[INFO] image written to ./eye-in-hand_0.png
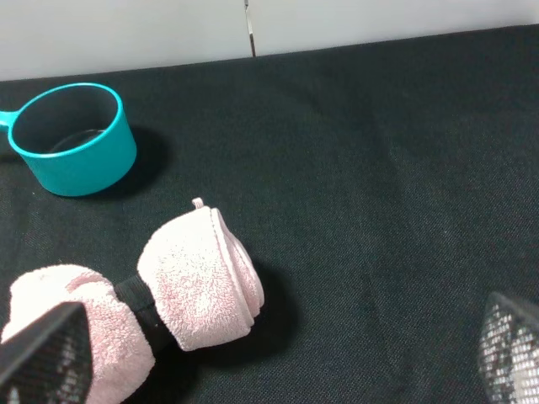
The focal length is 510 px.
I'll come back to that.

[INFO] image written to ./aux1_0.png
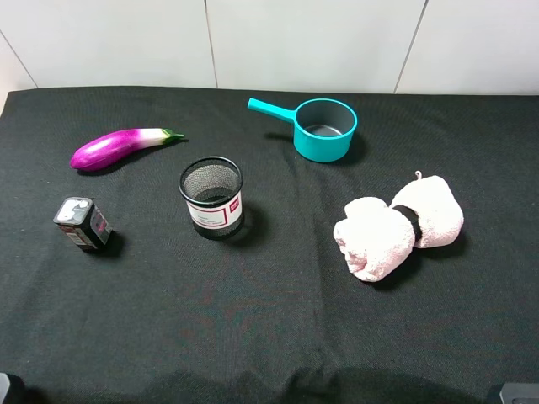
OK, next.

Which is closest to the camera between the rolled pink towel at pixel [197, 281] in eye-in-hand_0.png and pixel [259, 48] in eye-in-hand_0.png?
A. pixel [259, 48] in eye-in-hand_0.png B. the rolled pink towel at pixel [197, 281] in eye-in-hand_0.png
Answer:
B
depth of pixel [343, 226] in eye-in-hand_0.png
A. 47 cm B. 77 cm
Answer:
A
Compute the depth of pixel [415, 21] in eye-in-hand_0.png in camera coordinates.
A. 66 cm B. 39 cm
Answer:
A
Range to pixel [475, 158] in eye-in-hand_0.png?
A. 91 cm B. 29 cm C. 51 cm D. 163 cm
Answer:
C
